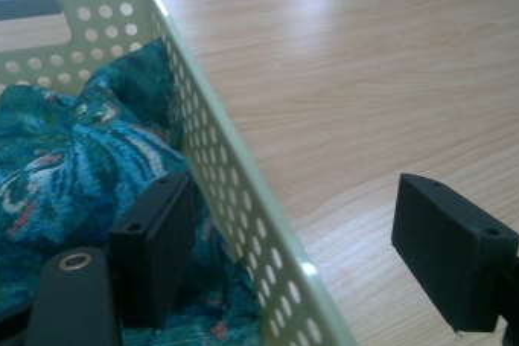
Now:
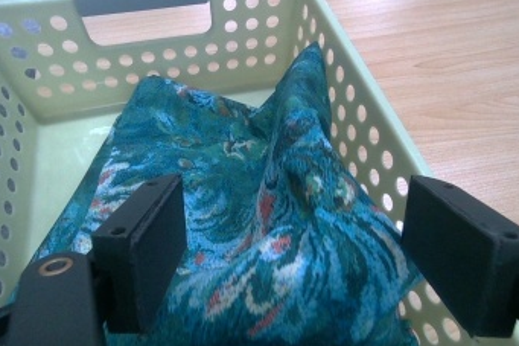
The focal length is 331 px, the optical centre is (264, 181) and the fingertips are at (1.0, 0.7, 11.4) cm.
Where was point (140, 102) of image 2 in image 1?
[6, 108]
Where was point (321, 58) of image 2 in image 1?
[162, 49]
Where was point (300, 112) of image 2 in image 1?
[98, 70]
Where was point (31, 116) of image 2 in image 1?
out of view
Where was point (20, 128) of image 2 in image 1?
out of view
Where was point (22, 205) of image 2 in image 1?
out of view
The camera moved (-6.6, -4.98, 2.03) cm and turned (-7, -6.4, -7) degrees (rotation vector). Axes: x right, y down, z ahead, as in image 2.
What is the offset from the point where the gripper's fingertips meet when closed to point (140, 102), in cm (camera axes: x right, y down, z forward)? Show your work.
In image 1: (6, 108)
Lens distortion: small
With the camera's turn undone = (6, 108) rotated by (7, 6.4, 7) degrees = (65, 43)
Parallax in x = 65 - 140 = -75 px
Pixels from centre = 65 - 264 = -199 px
Depth = (focal length * move right - pixels from centre * move ahead) / parallax = (331 * (-6.6) - (-199) * 2.03) / (-75) = (-2184.6 - (-403.97)) / (-75) = -1780.63 / (-75) = 23.7 cm
Right of the camera = (x - centre x) * depth / focal length = (140 - 264) * 23.7 / 331 = -8.9 cm
Down from the camera = (y - centre y) * depth / focal length = (102 - 181) * 23.7 / 331 = -5.7 cm
From the fingertips = (right, down, depth) - fingertips = (-8.9, -5.7, 23.7) - (1.0, 0.7, 11.4) = (-9.9, -6.4, 12.3) cm
Would the fingertips close on that exact spot? no
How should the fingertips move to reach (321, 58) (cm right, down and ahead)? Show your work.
In image 1: (162, 49)
Lens distortion: small
With the camera's turn undone = (162, 49) rotated by (7, 6.4, 7) degrees = (216, -6)
Parallax in x = 216 - 321 = -105 px
Pixels from centre = 216 - 264 = -48 px
Depth = (focal length * move right - pixels from centre * move ahead) / parallax = (331 * (-6.6) - (-48) * 2.03) / (-105) = (-2184.6 - (-97.44)) / (-105) = -2087.16 / (-105) = 19.9 cm
Right of the camera = (x - centre x) * depth / focal length = (321 - 264) * 19.9 / 331 = 3.4 cm
Down from the camera = (y - centre y) * depth / focal length = (58 - 181) * 19.9 / 331 = -7.4 cm
From the fingertips = (right, down, depth) - fingertips = (3.4, -7.4, 19.9) - (1.0, 0.7, 11.4) = (2.4, -8.1, 8.5) cm
Would the fingertips close on that exact spot? no
